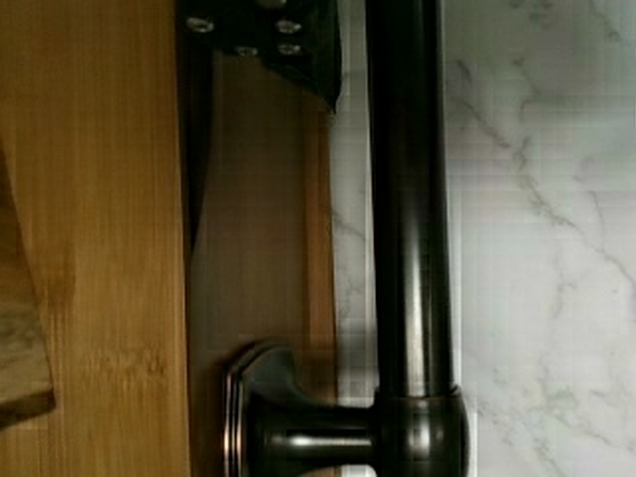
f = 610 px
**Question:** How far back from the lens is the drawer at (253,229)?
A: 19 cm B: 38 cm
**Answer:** A

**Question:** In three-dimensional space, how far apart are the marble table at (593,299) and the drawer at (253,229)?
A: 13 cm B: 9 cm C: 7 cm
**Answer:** A

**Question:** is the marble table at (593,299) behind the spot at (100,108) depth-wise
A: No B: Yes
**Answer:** B

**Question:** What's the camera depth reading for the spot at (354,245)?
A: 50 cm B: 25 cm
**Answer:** B

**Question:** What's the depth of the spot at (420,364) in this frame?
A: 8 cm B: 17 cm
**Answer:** B

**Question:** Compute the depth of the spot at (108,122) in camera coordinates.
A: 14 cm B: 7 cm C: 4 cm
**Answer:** A

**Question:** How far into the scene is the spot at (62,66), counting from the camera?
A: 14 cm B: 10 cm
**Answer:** A

